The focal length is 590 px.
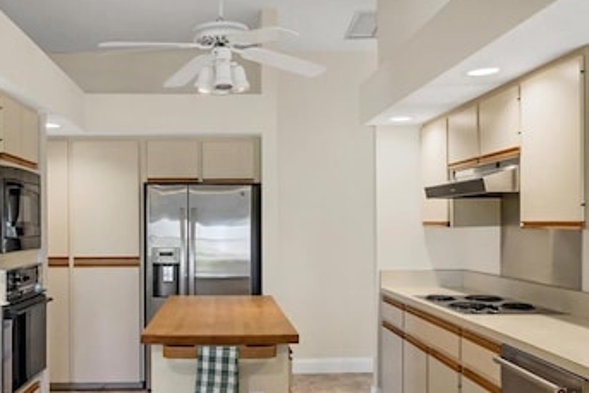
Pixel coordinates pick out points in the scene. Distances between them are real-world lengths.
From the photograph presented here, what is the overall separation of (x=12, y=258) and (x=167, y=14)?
2241 mm

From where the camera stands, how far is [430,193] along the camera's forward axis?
3.88 meters

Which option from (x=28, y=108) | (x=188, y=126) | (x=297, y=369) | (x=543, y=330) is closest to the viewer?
(x=543, y=330)

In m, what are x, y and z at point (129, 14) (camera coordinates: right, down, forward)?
(-1.26, -1.38, 4.43)

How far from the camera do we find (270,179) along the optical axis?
4569mm

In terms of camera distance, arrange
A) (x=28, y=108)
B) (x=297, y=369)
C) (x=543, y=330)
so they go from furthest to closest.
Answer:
(x=297, y=369) → (x=28, y=108) → (x=543, y=330)

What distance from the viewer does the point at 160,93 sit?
4899 millimetres

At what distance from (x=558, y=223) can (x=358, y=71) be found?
3029 mm

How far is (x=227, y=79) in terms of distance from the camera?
3009mm

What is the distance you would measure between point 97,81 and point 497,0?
376cm

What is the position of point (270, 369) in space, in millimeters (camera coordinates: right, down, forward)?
(-106, 734, 2488)

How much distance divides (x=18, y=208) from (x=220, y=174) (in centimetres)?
180

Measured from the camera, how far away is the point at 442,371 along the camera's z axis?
11.1ft

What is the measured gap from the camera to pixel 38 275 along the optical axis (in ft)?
12.1

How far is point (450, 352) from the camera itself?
3284mm

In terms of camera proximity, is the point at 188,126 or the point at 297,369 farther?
the point at 297,369

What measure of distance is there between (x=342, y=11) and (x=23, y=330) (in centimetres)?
315

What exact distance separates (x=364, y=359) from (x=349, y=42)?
2.83 meters

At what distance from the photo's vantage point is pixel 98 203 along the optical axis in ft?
15.2

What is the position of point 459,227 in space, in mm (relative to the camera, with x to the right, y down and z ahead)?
(1090, 213, 4172)

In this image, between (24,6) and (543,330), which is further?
(24,6)

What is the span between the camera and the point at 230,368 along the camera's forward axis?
2.34 m

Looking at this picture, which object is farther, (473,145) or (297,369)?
(297,369)
